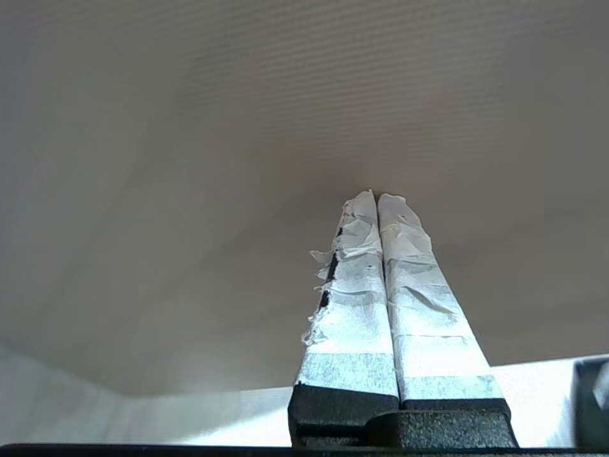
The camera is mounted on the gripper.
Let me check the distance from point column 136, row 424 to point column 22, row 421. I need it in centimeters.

16.3 cm

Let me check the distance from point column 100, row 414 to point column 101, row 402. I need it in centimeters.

2.0 cm

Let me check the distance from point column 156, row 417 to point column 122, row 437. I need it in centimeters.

5.9 cm

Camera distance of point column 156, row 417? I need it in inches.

29.5 in

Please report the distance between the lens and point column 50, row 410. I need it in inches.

26.5 in

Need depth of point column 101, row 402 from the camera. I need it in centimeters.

71.3 cm

